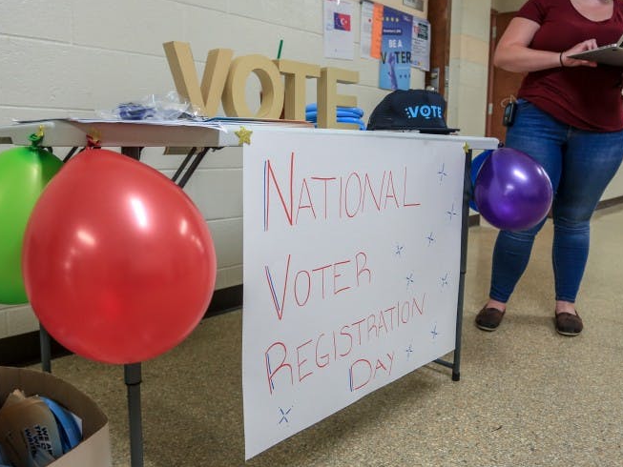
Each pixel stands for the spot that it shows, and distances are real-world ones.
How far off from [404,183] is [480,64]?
2.96 meters

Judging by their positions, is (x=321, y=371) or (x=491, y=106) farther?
(x=491, y=106)

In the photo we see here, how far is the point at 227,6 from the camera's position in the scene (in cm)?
181

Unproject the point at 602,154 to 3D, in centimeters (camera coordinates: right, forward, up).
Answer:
(100, 158, 27)

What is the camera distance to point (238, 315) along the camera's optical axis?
1.98 m

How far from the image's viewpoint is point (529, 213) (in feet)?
3.93

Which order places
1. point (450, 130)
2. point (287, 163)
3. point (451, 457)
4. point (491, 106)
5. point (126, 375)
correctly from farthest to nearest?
1. point (491, 106)
2. point (450, 130)
3. point (451, 457)
4. point (287, 163)
5. point (126, 375)

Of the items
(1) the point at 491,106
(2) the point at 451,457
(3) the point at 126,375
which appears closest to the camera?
(3) the point at 126,375

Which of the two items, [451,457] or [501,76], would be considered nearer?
[451,457]

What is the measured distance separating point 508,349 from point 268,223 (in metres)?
1.16

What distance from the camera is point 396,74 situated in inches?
101

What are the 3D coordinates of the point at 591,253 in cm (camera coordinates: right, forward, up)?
(185, 309, -13)

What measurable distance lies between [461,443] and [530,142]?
3.38 feet

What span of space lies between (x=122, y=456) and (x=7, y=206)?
0.65 meters

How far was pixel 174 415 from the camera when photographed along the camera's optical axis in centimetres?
123

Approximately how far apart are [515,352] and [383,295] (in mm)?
750

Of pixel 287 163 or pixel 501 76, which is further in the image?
pixel 501 76

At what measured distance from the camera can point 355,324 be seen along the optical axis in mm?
1060

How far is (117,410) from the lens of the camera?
1.25 meters

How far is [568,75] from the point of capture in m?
1.53

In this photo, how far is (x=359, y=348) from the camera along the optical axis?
3.54 feet

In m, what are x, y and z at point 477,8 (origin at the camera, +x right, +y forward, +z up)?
(1.28, 3.51, 1.74)

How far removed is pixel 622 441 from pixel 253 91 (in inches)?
65.3
